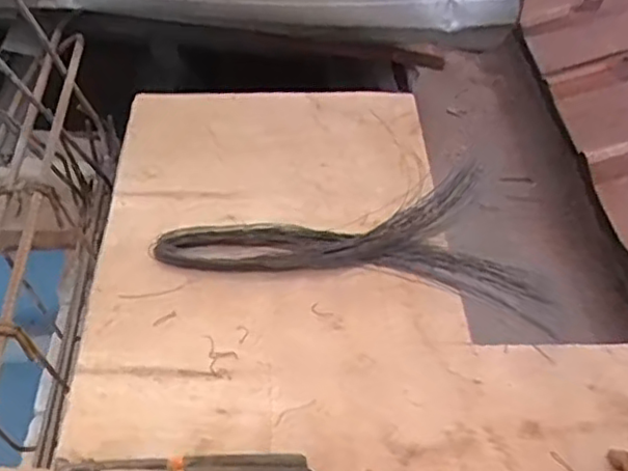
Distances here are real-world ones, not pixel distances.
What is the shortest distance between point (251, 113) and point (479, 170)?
31.81 inches

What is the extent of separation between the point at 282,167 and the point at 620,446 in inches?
20.16

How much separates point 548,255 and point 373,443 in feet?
2.98

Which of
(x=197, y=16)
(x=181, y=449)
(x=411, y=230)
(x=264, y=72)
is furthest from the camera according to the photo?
(x=264, y=72)

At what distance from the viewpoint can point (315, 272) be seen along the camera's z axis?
2.583ft

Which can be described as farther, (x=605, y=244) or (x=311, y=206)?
(x=605, y=244)

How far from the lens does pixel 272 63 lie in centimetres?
171.1

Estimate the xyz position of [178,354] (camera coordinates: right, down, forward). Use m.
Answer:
(-0.143, 0.125, 0.719)

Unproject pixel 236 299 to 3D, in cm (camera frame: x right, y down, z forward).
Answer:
(-8.7, 7.2, 76.8)

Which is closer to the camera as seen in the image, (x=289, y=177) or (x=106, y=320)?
(x=106, y=320)

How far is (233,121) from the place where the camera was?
0.97 metres

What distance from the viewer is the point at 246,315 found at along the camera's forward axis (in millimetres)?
752

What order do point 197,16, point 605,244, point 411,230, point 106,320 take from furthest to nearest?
point 605,244 > point 197,16 > point 411,230 > point 106,320

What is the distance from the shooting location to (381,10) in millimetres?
1088

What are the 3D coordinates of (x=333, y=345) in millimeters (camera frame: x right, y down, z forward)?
(21, 118, 733)

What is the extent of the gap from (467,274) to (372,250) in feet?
0.38

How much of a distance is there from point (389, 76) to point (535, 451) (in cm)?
88.9

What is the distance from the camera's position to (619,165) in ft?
4.26

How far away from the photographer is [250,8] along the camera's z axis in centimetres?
107.0

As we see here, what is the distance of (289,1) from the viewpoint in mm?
1073

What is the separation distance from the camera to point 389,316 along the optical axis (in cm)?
76.5

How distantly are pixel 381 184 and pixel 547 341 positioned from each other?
0.30 m

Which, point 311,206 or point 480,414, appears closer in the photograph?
point 480,414
